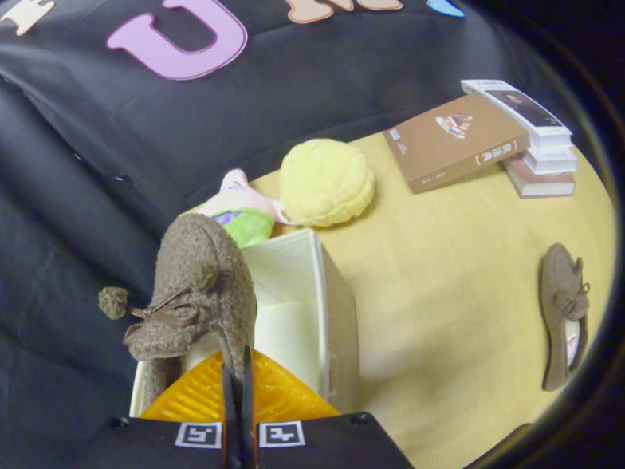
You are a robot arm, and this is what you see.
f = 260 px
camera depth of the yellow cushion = 37.7 centimetres
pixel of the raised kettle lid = Not in frame
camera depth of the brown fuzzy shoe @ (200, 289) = 12.5 centimetres
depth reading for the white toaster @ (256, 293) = No white toaster visible
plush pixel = (243, 210)
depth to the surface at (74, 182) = 47.4 centimetres
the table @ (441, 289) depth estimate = 32.3 centimetres
